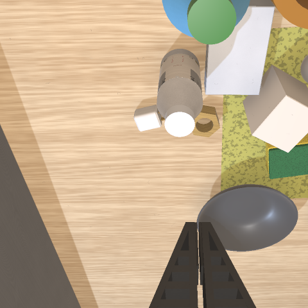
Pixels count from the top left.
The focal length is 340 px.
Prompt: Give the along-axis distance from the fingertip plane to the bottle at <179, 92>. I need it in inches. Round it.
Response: The bottle at <179, 92>: 9 inches.

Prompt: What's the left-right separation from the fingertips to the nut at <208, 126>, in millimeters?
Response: From here, 31 millimeters to the right.

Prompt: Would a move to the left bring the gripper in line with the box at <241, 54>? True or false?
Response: False.

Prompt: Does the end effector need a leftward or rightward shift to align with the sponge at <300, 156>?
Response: Right, that's it.

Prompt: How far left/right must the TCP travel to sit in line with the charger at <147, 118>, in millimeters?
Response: I'd say 53 millimeters to the left.

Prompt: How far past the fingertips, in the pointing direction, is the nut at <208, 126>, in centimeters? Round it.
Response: Around 31 centimeters forward.

